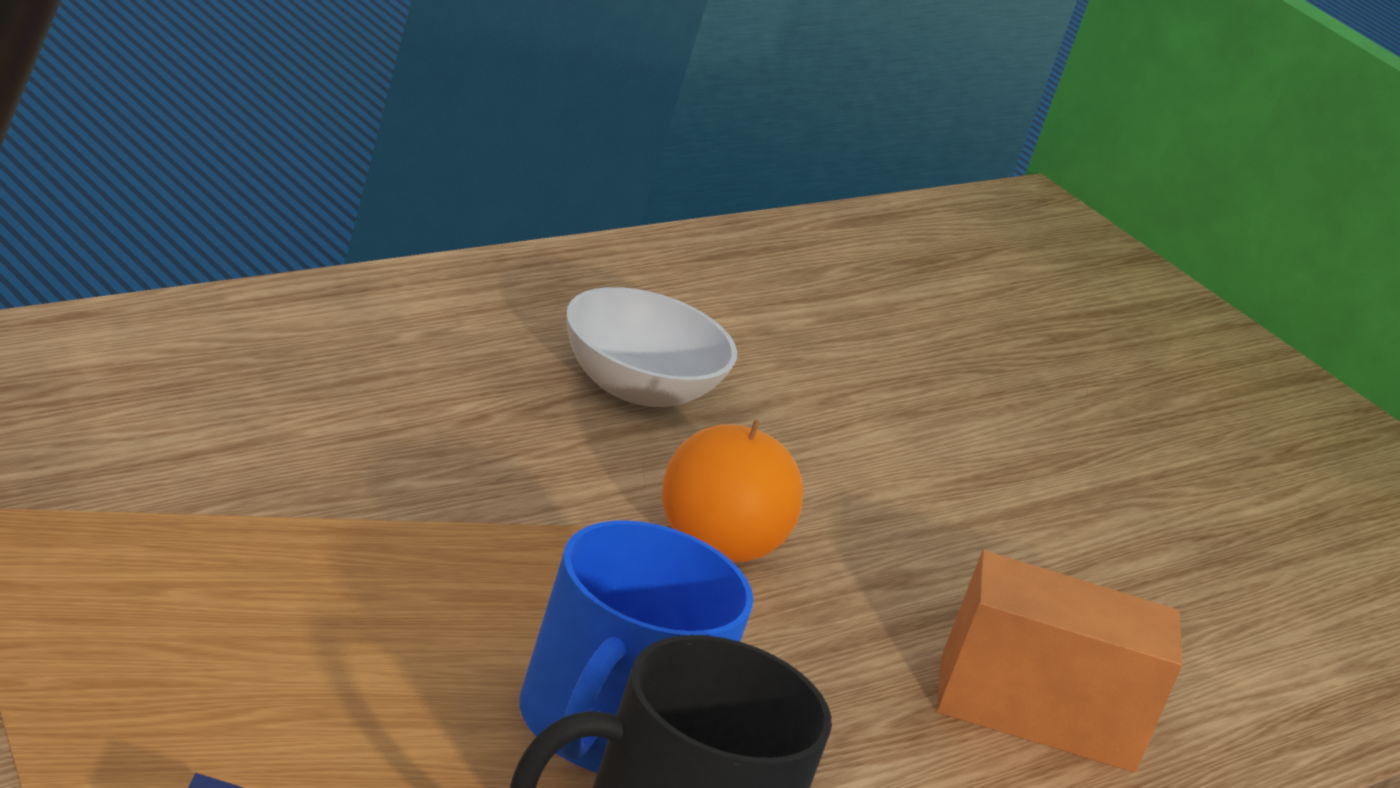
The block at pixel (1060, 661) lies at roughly 1.40 m from the camera.
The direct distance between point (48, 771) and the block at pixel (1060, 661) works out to 0.47 m.
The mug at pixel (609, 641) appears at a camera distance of 1.26 m.
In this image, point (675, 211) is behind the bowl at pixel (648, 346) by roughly 1.04 m.
